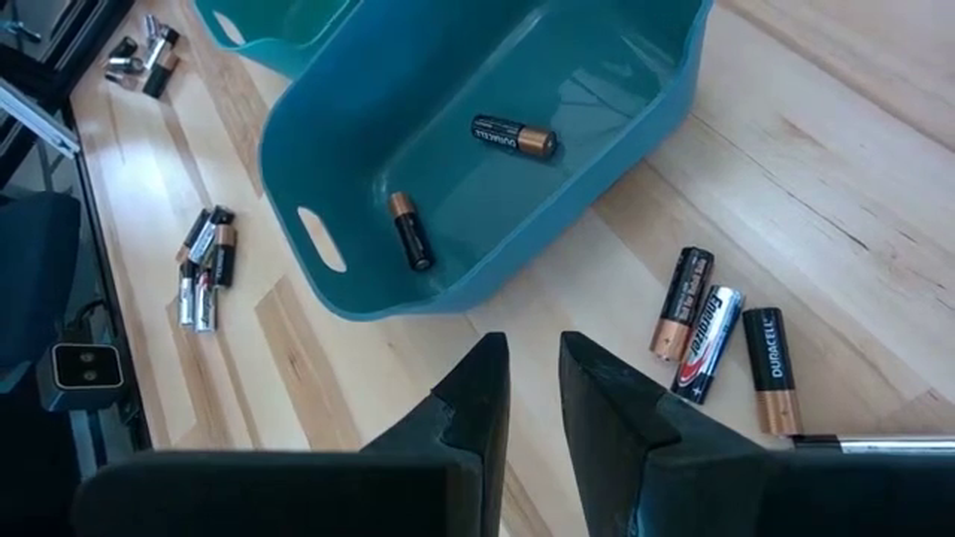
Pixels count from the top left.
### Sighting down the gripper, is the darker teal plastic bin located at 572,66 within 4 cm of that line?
no

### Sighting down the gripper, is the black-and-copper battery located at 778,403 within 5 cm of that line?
no

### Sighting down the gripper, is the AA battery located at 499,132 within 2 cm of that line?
no

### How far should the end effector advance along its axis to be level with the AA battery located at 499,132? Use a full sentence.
Moving straight along its axis, the tool tip reaches the level of the AA battery located at 499,132 after 18.3 cm.

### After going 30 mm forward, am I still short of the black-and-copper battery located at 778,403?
yes

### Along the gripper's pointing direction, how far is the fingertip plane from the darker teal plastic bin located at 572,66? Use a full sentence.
The axial distance from the jaws to the darker teal plastic bin located at 572,66 is 19.4 cm.

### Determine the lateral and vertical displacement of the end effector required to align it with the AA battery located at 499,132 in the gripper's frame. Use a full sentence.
To line the gripper up with the AA battery located at 499,132 in its own frame, it should move 0.3 cm left and 3.4 cm up.

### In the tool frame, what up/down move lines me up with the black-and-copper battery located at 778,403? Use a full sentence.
The up/down offset of the black-and-copper battery located at 778,403 from the tool axis, in the tool frame, is 5.5 cm down.

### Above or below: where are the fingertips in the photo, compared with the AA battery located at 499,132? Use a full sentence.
In the photo, the fingertips are below the AA battery located at 499,132.

